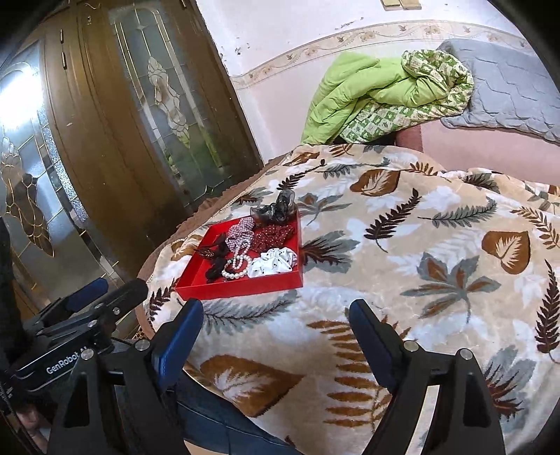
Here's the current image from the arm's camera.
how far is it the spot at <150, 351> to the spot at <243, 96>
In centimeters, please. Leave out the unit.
137

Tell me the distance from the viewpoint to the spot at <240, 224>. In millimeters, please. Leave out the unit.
497

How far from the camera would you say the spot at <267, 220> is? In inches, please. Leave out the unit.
18

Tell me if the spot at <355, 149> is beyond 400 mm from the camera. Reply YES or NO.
YES

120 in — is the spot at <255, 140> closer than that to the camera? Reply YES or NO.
YES

